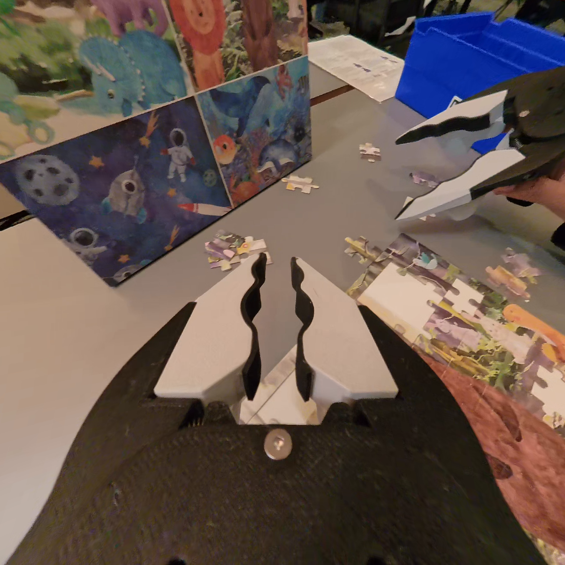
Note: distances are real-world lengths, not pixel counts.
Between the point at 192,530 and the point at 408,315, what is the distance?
0.777ft

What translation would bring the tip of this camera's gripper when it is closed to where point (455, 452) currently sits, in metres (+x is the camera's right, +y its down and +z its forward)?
(0.038, 0.052, -0.100)

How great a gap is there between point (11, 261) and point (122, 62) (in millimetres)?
211

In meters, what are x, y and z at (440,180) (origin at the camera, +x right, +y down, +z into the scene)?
(0.230, -0.149, 0.345)

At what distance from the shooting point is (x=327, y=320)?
0.087 meters

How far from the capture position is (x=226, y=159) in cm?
24.9

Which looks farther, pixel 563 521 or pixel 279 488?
pixel 563 521

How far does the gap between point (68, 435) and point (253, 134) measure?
30.8 cm

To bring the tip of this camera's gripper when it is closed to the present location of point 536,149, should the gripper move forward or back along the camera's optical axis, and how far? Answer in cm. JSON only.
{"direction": "forward", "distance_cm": 3.6}

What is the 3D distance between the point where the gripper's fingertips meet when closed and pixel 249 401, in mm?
111

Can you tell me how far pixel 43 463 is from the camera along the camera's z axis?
0.157 m

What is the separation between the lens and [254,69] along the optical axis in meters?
0.229

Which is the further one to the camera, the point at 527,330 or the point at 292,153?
the point at 292,153

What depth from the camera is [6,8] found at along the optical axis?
123 millimetres

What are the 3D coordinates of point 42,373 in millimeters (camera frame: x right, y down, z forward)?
(-185, 70, 183)

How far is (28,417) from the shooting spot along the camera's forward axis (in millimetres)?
169

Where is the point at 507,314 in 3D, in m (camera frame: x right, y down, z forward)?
(0.227, 0.032, 0.239)

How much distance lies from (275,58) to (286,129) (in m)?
0.064

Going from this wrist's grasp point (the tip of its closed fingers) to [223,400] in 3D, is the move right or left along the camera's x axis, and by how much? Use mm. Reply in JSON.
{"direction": "left", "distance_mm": 16}

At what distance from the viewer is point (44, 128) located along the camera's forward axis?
0.489 feet

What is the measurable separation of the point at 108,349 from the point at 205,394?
0.598ft

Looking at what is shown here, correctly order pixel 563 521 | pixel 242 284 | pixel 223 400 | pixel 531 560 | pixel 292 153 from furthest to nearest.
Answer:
pixel 292 153 > pixel 563 521 > pixel 242 284 > pixel 223 400 > pixel 531 560

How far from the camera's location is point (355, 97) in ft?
1.496

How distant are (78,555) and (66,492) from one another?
14mm

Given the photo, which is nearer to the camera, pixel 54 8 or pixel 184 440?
pixel 184 440

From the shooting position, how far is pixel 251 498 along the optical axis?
0.141 ft

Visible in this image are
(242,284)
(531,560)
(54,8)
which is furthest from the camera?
(54,8)
